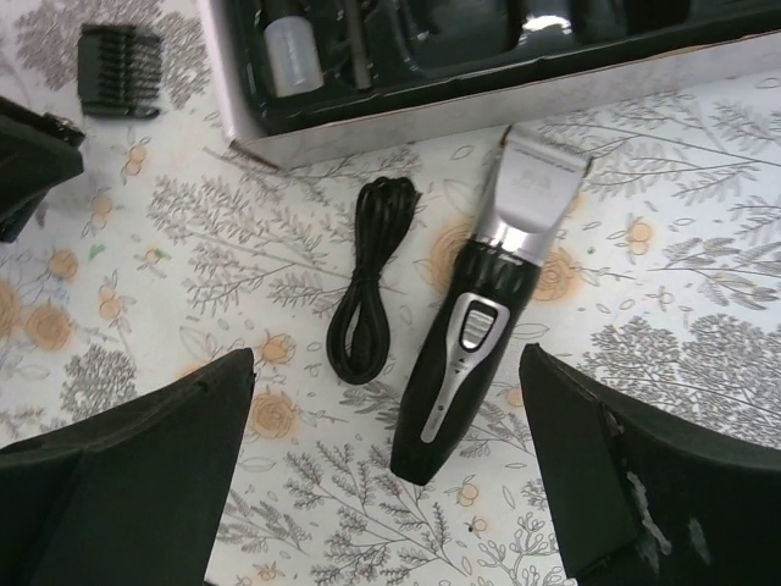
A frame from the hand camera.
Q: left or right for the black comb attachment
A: left
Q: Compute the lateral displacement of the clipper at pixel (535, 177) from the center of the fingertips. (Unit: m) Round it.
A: right: 0.07 meters
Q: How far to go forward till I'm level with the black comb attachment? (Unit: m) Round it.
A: 0.19 meters
